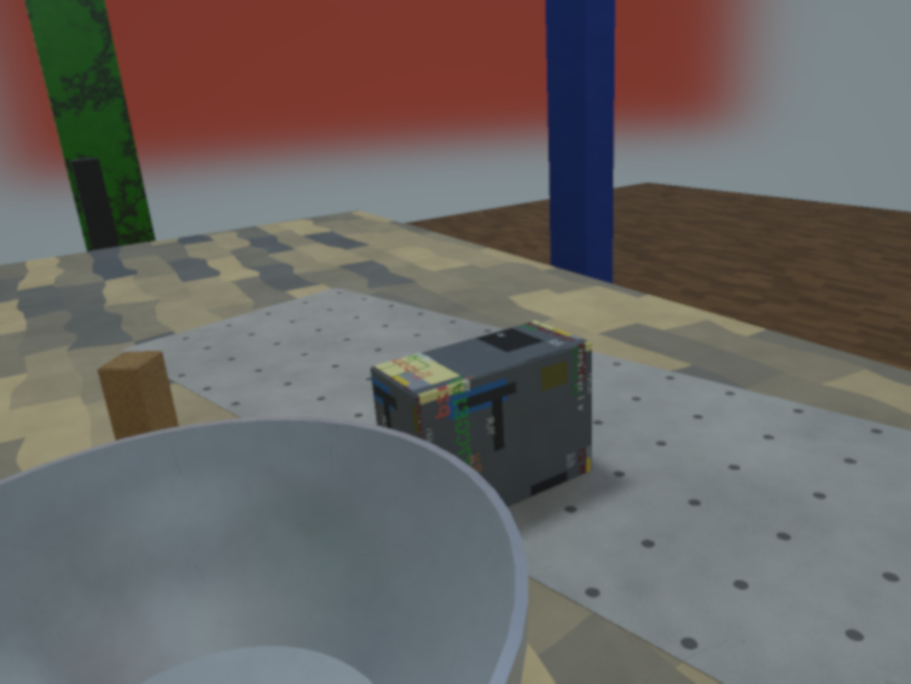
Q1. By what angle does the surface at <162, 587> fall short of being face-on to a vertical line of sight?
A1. 55°.

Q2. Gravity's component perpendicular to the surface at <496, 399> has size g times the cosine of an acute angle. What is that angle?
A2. 90°.

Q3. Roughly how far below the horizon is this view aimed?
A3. 20°.

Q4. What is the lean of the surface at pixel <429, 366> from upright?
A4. 90°.

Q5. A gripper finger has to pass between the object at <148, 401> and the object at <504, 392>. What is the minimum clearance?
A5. 14 centimeters.

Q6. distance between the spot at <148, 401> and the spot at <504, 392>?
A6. 19 centimeters.

